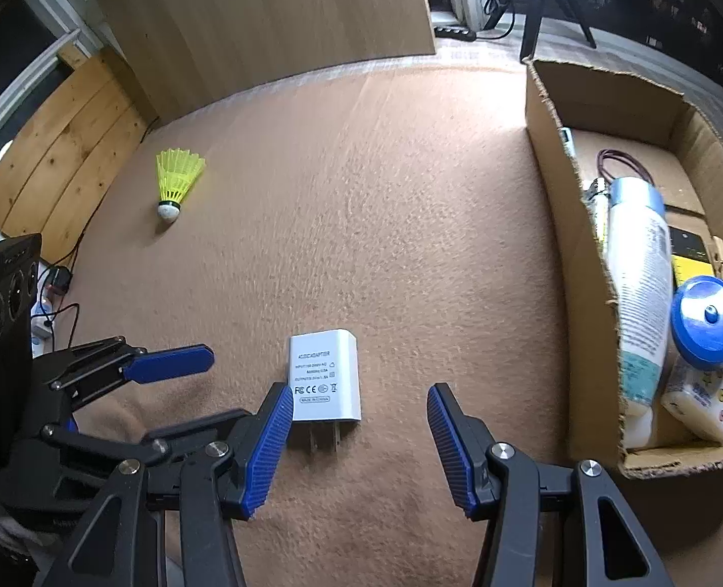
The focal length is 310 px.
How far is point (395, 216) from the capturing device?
0.205 m

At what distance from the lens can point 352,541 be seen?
128 millimetres

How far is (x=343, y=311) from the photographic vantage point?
0.187m

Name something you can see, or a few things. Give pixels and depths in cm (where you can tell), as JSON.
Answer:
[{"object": "blue-lidded jar", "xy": [706, 320]}, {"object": "tripod", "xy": [533, 11]}, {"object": "wooden board", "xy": [267, 19]}, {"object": "open cardboard box", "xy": [580, 272], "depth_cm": 12.0}, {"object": "white bottle", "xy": [640, 282]}]

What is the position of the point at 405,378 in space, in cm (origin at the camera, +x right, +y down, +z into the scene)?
(2.4, 4.5, 16.0)

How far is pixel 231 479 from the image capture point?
65mm

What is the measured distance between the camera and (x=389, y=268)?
7.49 inches

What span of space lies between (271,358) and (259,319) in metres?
0.030

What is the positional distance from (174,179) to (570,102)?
38.5cm

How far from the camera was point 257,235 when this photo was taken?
238 mm

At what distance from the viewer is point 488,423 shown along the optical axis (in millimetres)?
137

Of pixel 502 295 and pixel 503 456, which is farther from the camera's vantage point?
pixel 502 295

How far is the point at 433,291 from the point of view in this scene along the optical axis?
0.176 m

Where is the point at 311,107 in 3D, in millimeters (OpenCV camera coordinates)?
(-56, -212, 306)

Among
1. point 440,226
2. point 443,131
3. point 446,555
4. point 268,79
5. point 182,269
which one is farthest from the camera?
point 268,79

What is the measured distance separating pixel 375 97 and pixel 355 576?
0.393 meters

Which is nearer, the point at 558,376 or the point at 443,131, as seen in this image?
the point at 558,376

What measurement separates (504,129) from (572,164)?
5.04 inches
